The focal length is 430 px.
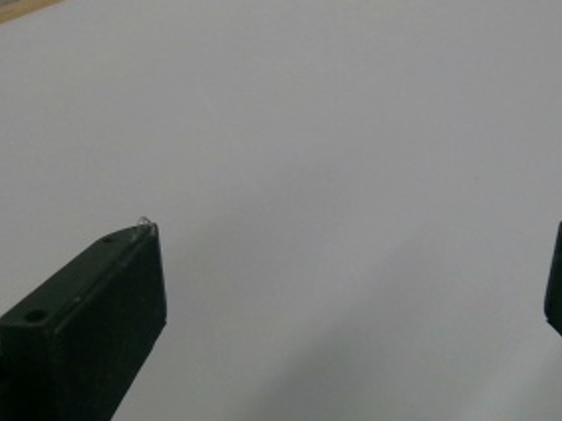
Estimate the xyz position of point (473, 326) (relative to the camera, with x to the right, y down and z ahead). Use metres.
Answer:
(0.069, 0.042, 0.149)

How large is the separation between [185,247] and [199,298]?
2.7 centimetres

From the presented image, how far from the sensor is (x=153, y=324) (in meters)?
0.091

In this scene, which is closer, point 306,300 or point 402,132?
point 306,300

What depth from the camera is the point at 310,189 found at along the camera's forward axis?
19.9 cm

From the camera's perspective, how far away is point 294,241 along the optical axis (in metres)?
0.182

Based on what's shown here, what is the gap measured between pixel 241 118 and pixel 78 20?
182mm

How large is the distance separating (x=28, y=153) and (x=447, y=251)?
219mm

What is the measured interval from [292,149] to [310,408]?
122 mm

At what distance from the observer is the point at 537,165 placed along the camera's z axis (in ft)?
0.626

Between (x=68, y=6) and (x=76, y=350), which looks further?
(x=68, y=6)

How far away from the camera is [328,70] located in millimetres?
255

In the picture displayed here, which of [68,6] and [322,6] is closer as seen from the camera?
[322,6]

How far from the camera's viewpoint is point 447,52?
25.2 centimetres

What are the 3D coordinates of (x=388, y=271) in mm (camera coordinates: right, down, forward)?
(43, 24, 168)

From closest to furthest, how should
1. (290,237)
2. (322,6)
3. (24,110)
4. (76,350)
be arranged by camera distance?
(76,350) → (290,237) → (24,110) → (322,6)

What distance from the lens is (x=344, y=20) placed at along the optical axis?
287 millimetres

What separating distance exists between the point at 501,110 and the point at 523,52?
5.6 cm

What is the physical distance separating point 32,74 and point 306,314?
0.815ft

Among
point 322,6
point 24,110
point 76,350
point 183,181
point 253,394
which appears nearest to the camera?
point 76,350

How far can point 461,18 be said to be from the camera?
0.274 metres

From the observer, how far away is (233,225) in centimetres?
19.2

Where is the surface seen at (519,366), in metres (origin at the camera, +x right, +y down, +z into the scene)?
(0.080, 0.053, 0.139)
